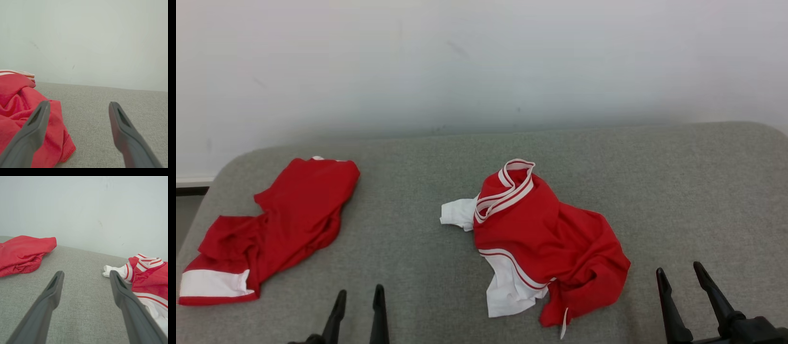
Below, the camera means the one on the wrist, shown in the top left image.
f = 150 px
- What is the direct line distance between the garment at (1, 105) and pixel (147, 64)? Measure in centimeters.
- approximately 52.2 cm
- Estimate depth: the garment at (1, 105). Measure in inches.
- approximately 8.1 in
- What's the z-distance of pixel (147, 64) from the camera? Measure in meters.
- approximately 0.579 m
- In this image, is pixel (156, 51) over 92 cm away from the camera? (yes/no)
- no
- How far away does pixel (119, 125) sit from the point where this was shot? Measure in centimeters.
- approximately 8.4 cm
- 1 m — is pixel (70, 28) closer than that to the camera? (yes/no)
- yes
